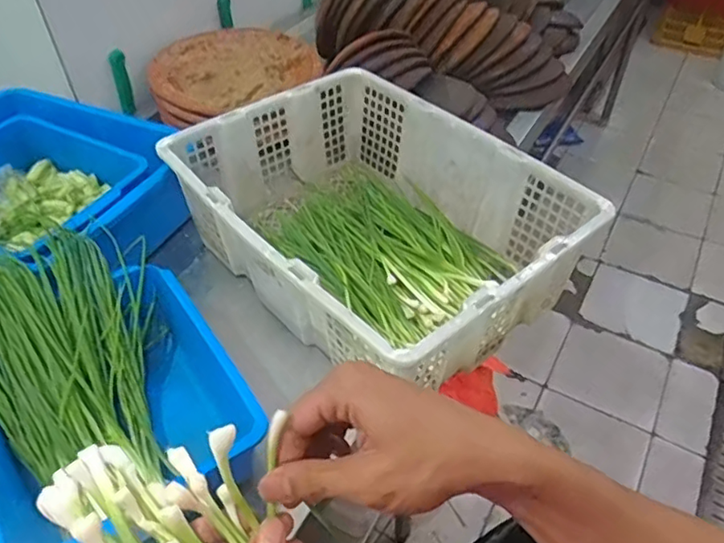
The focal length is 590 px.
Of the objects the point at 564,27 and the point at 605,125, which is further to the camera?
the point at 605,125

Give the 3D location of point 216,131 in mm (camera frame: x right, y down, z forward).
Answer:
(-199, -192, 800)

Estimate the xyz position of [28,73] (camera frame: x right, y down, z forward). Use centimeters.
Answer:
(-71.4, -42.4, 125.5)

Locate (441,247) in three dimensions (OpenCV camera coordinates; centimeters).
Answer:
(11.0, -3.3, 81.1)

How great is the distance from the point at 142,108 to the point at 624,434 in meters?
1.427

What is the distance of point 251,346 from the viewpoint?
2.397 ft

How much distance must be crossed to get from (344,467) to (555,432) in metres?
1.293

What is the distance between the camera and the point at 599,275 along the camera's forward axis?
6.459 feet

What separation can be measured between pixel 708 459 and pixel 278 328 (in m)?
1.334

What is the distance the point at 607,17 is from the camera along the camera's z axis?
7.001 ft

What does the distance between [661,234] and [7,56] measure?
201.8cm

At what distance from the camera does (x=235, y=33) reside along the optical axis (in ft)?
3.963

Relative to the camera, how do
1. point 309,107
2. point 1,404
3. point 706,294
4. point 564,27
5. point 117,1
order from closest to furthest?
point 1,404
point 309,107
point 117,1
point 564,27
point 706,294

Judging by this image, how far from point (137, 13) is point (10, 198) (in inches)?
20.00

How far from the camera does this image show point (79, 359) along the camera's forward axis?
0.628 metres

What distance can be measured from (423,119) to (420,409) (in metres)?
0.612

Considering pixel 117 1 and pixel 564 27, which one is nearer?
pixel 117 1

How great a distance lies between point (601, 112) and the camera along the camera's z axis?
266.5 centimetres

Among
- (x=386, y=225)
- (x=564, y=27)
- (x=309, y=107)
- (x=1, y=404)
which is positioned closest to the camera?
(x=1, y=404)

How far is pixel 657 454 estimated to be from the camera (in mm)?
1527

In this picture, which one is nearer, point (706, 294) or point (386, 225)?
point (386, 225)

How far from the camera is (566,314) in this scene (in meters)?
1.862

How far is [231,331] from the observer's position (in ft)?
2.418
